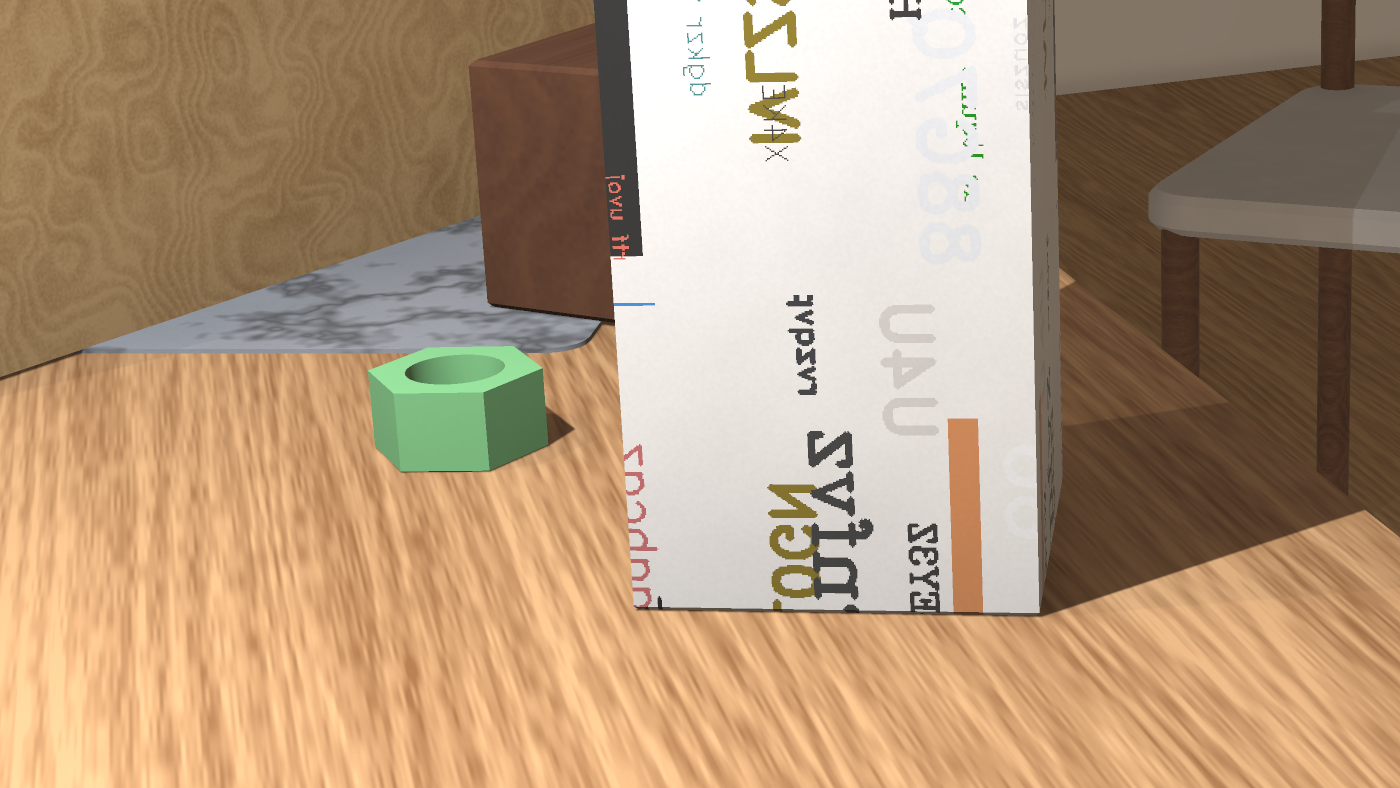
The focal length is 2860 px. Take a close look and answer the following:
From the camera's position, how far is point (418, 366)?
1.962ft

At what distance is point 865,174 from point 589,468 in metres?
0.129

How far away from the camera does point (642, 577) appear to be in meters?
0.502

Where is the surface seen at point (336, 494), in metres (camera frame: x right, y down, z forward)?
(-0.073, 0.020, 0.572)

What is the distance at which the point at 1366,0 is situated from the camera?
15.537 ft

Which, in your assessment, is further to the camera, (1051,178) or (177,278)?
(177,278)

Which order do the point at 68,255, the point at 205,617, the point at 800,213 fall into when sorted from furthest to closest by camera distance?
the point at 68,255, the point at 205,617, the point at 800,213

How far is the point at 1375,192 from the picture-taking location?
2056 millimetres

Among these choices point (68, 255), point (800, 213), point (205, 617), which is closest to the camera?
point (800, 213)

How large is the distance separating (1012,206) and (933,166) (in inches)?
0.57

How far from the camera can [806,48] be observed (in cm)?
46.7

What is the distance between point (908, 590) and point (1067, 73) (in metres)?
4.206

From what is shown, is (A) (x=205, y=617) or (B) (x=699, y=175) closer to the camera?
(B) (x=699, y=175)

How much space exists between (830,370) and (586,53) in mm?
213

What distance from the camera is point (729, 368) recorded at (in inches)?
19.17

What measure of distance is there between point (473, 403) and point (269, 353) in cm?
11.0

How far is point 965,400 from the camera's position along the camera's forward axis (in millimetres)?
481

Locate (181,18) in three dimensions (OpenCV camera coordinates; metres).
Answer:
(-0.125, -0.091, 0.689)

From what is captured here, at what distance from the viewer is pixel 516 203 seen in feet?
2.231

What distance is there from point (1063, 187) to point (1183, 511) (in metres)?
3.539

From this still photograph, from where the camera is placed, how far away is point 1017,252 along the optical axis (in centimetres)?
47.2

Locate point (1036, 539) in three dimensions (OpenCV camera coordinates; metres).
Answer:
(0.057, 0.025, 0.487)
